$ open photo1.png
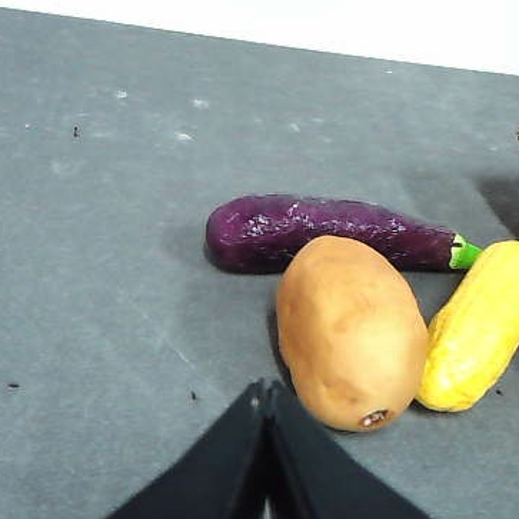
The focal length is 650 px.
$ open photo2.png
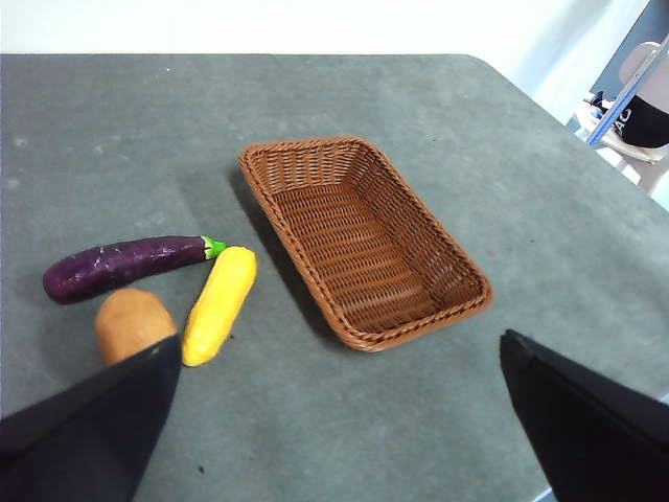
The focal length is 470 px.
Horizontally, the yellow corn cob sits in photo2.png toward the left.
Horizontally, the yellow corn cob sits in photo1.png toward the right.
